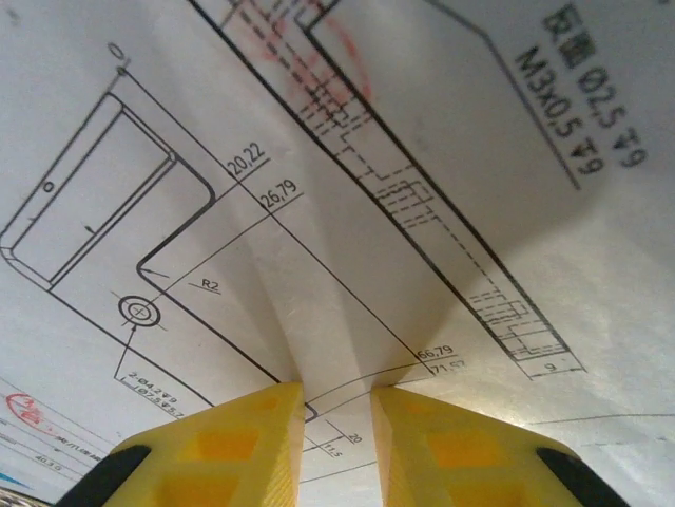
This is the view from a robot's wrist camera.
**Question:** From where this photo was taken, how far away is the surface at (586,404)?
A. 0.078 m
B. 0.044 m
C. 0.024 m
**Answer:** A. 0.078 m

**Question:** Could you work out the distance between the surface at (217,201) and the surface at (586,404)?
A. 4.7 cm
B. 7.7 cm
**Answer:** B. 7.7 cm

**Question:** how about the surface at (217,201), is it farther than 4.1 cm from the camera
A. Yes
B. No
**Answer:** A. Yes

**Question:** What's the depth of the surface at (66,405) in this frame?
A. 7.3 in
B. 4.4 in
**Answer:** B. 4.4 in

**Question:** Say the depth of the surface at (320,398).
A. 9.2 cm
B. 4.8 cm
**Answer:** A. 9.2 cm

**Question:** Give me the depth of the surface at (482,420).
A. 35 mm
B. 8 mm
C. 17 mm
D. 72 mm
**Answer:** D. 72 mm

